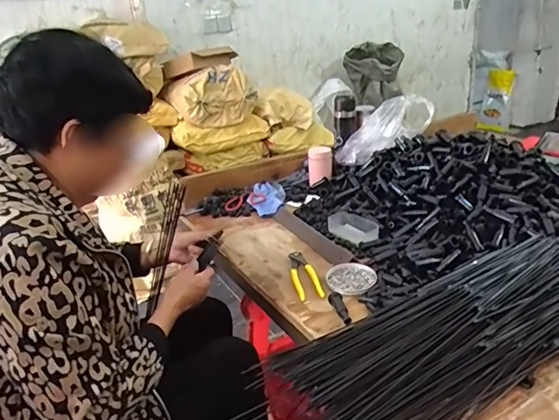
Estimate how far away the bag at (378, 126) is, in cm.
129.8
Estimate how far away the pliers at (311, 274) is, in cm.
90.9
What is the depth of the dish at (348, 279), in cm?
86.6
